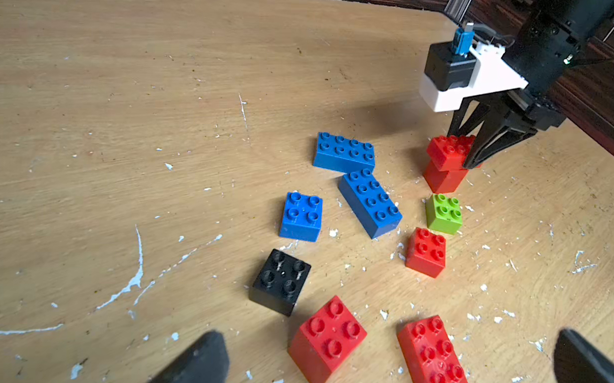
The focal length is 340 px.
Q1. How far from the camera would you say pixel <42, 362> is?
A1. 8.7 inches

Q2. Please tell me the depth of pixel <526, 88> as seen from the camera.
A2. 10.2 inches

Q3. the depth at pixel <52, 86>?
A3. 13.4 inches

